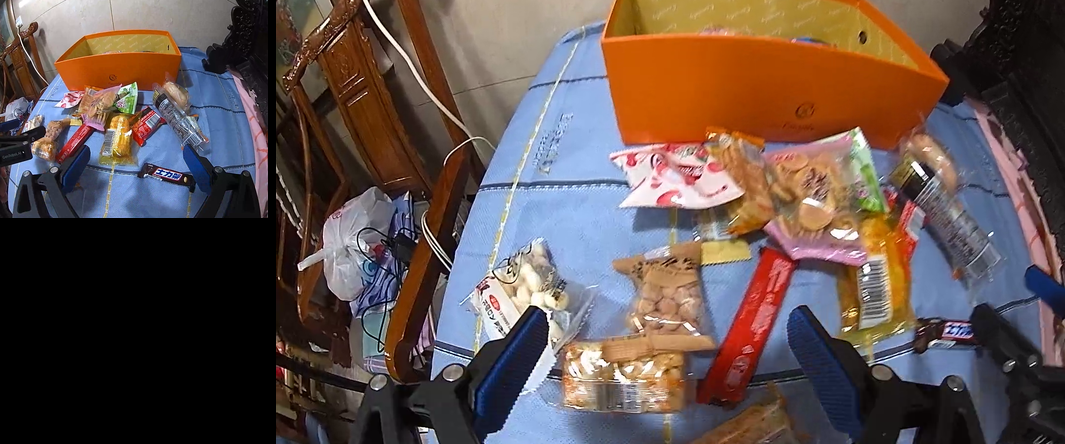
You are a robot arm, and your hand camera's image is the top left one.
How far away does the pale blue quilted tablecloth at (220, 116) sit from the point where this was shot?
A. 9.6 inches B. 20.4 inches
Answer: A
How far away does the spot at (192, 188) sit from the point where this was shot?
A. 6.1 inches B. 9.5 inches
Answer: A
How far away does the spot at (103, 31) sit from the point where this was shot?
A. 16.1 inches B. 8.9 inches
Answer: A
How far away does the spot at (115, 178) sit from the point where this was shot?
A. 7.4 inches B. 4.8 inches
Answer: A
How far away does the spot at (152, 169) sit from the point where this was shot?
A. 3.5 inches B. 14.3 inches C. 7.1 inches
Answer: C
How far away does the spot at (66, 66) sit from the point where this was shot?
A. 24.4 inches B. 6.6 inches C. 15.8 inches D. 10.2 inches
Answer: D
